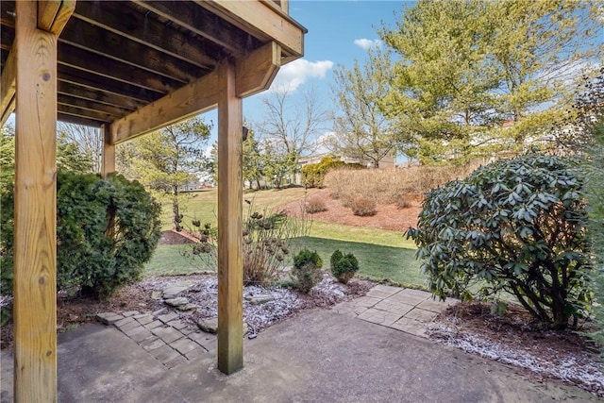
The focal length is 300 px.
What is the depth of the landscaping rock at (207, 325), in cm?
277.1
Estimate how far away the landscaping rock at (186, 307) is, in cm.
322.7
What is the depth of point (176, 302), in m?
3.352
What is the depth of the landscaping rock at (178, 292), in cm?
368.0
